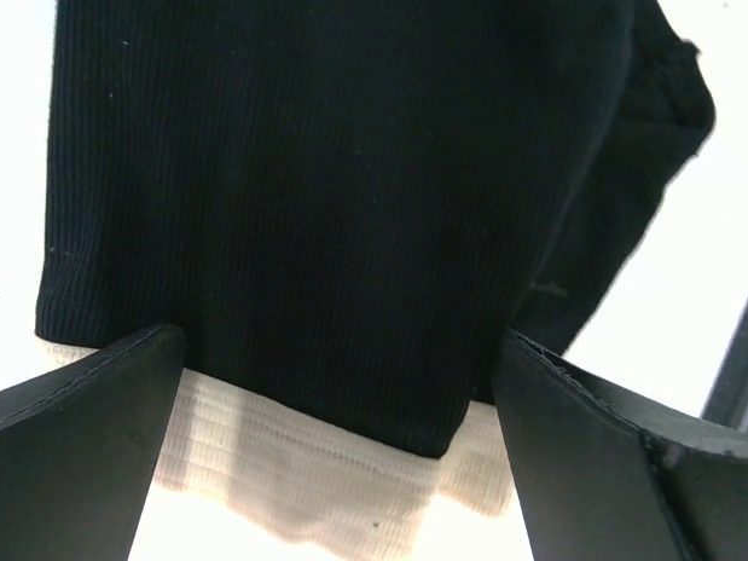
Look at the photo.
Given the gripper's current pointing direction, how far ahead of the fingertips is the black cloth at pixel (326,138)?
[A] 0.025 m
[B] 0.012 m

A

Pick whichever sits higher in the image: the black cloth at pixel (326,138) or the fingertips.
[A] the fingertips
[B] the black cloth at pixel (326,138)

B

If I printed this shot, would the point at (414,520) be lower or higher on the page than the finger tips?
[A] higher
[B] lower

B

